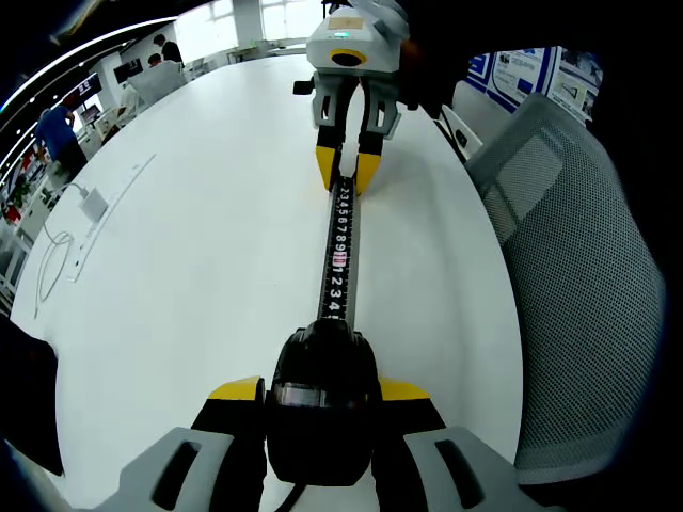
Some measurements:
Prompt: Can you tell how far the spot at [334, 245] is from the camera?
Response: 19.4 cm

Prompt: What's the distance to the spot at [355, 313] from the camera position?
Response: 17.6 cm

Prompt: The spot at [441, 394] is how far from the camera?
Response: 14.3 cm

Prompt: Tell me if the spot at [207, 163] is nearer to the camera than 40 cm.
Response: yep

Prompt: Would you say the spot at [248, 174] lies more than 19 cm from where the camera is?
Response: yep

